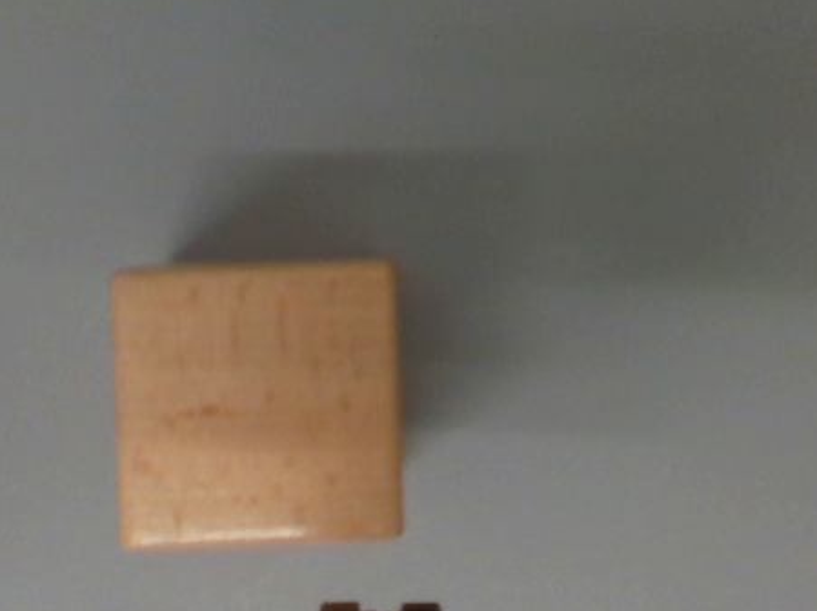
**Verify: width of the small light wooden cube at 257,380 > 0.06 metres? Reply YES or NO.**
NO

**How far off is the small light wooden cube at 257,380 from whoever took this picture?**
6.8 inches

